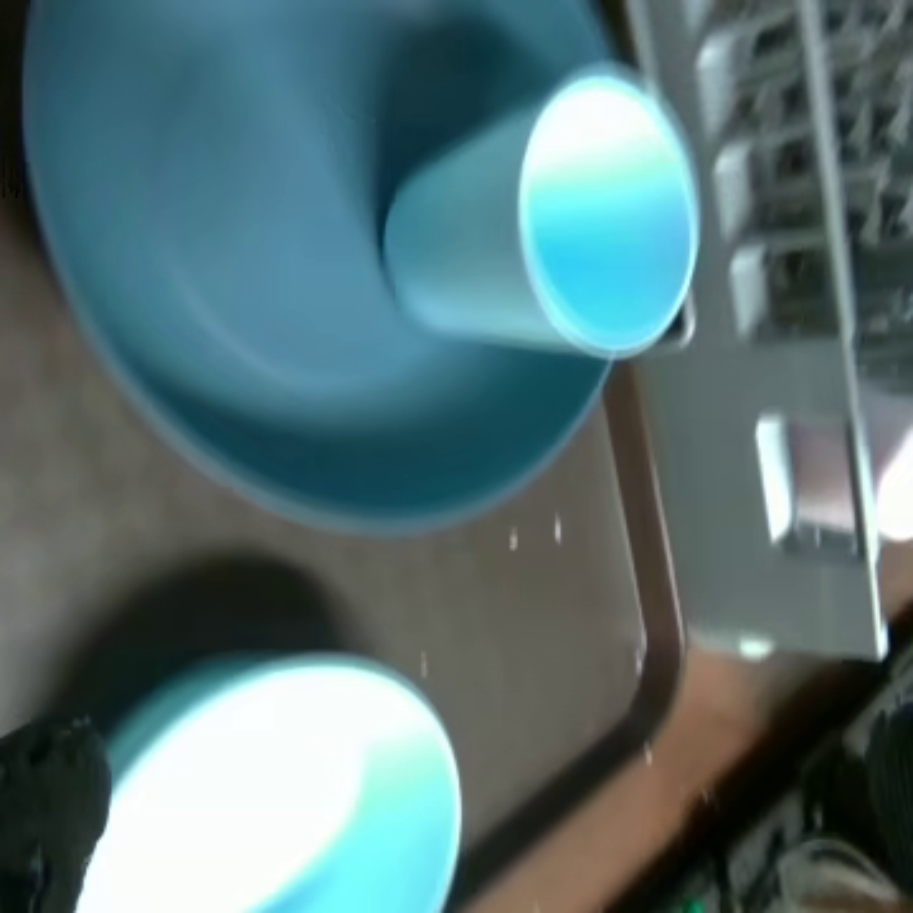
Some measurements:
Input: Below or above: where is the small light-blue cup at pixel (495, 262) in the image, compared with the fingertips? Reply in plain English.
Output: The small light-blue cup at pixel (495, 262) appears above the fingertips in the image.
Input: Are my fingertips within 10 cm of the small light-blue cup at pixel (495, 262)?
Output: no
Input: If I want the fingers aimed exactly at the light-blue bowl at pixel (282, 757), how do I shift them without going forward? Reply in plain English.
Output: Needs 6.5 cm left and 13.6 cm down to point at the light-blue bowl at pixel (282, 757).
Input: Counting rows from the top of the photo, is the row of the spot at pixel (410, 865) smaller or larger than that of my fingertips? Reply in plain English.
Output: The row number is larger for the spot at pixel (410, 865).
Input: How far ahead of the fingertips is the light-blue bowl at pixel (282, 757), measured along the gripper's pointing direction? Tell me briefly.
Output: Roughly 12.9 cm ahead of the tips.
